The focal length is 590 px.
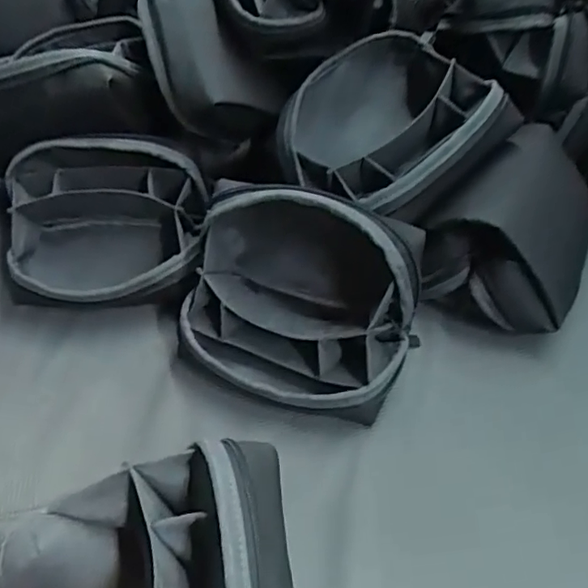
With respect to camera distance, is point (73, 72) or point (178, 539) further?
point (73, 72)

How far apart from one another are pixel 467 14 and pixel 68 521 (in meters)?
0.49

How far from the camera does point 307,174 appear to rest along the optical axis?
46.3cm

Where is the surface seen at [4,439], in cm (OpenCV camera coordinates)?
(-20.5, 10.3, 41.9)

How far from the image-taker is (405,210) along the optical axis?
426 millimetres

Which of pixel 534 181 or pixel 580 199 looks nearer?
pixel 534 181

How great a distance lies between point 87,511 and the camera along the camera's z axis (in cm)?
28.2

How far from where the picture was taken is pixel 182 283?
18.91 inches

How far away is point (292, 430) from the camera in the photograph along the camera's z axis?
16.38 inches

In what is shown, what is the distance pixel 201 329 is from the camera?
17.62 inches

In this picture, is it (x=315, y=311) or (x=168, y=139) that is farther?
(x=168, y=139)

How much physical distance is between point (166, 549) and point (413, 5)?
621 mm

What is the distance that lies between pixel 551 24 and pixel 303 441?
1.289ft

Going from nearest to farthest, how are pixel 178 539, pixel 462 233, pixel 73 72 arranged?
pixel 178 539 < pixel 462 233 < pixel 73 72

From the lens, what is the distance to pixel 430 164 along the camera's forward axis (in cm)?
42.1

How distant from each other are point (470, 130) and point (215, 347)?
248 millimetres

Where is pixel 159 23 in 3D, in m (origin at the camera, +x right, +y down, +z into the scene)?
(-0.112, -0.224, 0.490)

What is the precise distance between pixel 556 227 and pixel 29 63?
44.0cm

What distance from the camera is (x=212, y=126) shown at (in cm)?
48.9

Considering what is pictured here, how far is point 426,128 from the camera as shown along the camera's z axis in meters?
0.48

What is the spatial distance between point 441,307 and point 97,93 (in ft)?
1.09

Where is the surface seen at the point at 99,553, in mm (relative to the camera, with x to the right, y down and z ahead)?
(-94, 125, 285)

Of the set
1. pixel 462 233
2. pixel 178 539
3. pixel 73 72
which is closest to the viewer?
pixel 178 539
